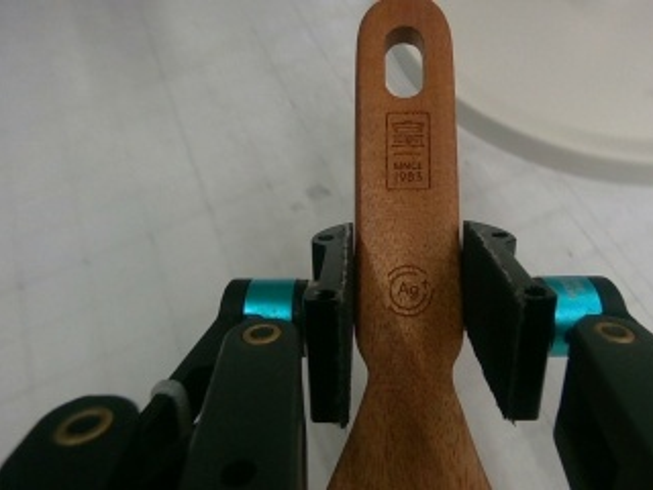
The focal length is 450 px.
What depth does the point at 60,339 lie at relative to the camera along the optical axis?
0.157 m

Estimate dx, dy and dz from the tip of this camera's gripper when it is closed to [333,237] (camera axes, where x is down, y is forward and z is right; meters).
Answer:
(-0.008, -0.021, -0.017)

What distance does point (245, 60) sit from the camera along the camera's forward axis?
0.684 ft

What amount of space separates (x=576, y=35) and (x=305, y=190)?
13.3cm

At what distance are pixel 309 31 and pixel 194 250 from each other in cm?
12.0

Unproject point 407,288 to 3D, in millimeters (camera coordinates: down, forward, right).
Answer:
(9, 86, 16)

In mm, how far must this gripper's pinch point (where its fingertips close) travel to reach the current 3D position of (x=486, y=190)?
71

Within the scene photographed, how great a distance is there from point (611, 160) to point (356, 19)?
133 mm

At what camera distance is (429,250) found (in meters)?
0.087

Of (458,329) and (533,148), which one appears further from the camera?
(533,148)

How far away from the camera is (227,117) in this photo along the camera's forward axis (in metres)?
0.194

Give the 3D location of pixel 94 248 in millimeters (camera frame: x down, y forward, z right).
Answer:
(1, 172, -86)

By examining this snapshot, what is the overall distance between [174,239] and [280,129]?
62mm

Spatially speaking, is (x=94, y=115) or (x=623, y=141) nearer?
(x=623, y=141)

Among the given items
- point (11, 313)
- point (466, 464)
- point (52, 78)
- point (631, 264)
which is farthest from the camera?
point (52, 78)

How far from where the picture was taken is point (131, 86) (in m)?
0.209

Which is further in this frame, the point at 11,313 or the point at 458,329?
the point at 11,313

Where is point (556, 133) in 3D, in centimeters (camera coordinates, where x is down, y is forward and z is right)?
(-4.1, 15.7, 8.5)

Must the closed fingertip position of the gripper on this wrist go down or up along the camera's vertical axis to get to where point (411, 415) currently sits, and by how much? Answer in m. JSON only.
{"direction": "down", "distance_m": 0.025}

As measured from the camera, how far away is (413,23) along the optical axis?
9.8 cm

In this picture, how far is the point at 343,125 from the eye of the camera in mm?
184

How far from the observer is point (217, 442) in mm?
50

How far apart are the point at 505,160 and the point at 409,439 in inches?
4.87

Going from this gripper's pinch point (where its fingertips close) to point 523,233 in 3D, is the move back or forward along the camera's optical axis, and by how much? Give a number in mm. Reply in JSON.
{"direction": "forward", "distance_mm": 41}

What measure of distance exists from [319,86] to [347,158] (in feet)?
0.137

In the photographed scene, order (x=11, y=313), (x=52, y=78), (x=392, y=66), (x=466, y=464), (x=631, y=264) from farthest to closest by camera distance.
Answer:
(x=52, y=78) → (x=392, y=66) → (x=11, y=313) → (x=631, y=264) → (x=466, y=464)

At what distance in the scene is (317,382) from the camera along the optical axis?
74 mm
